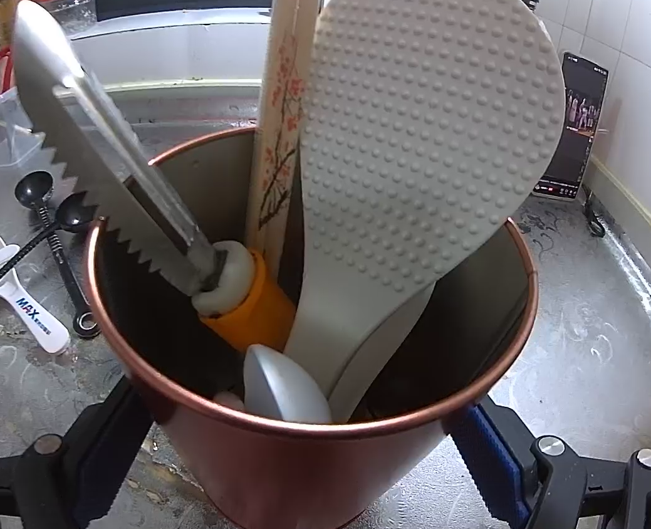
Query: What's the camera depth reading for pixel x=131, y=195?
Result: Roughly 7.0 centimeters from the viewpoint.
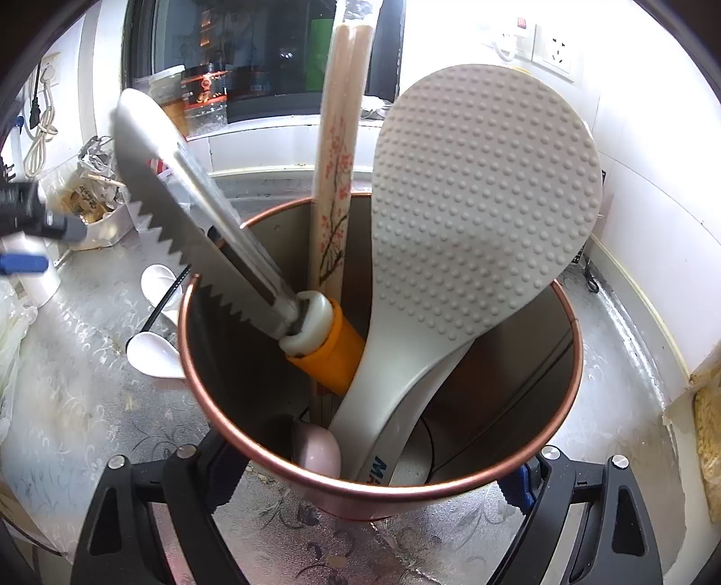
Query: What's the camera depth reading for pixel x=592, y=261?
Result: Roughly 32.8 centimeters from the viewpoint.
